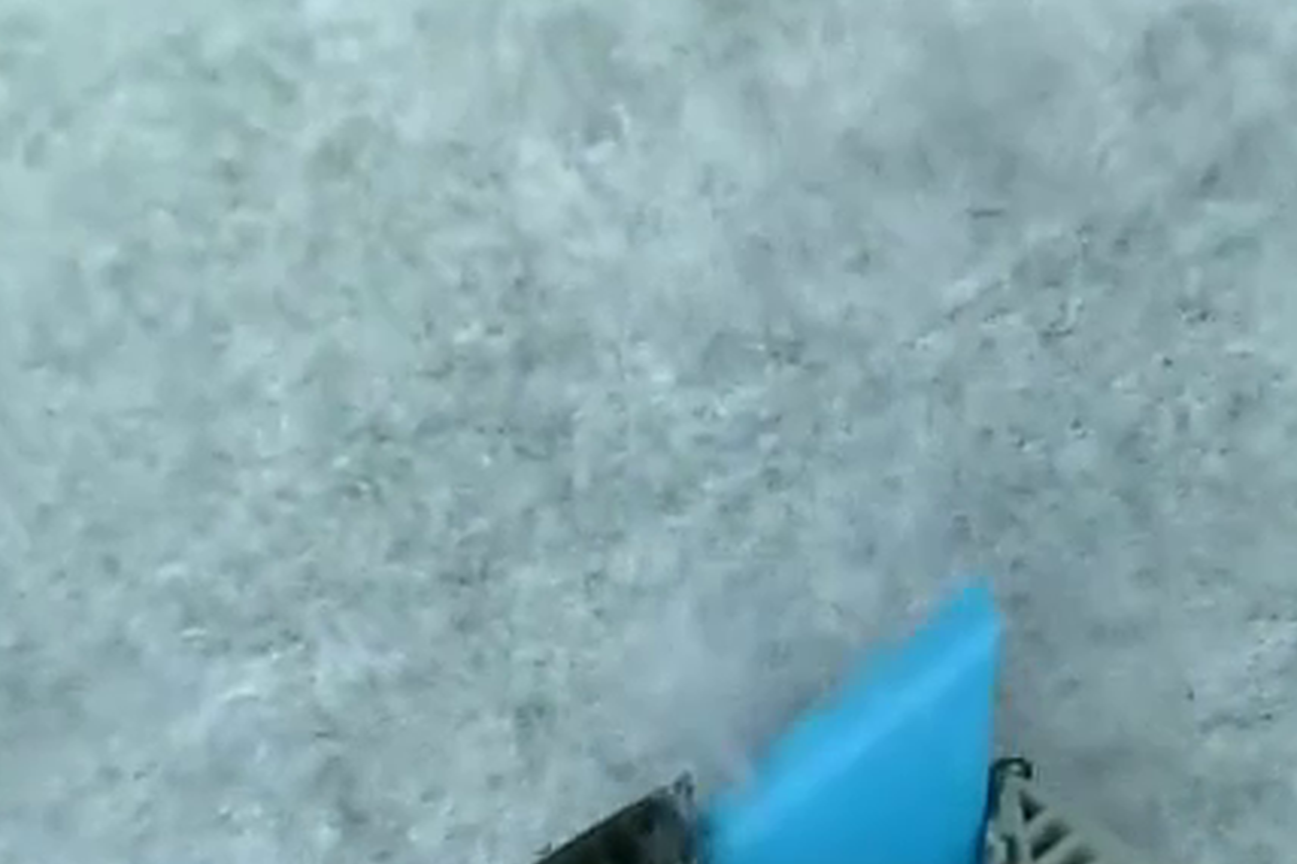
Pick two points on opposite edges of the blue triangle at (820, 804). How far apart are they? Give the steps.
Actual size ≈ 2.6 cm
Opposite edges: (718, 796), (984, 818)
Size in the image = sqrt((984 - 718)^2 + (818 - 796)^2) = 267 px
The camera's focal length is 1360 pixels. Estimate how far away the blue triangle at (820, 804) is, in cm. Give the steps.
Distance = focal length * actual size / size in the image = 1360 * 2.6 / 267 = 13.2 cm
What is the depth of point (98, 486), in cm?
11.7
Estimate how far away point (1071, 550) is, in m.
0.127
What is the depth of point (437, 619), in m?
0.127
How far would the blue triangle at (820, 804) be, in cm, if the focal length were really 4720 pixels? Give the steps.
Distance = focal length * actual size / size in the image = 4720 * 2.6 / 267 = 46.0 cm
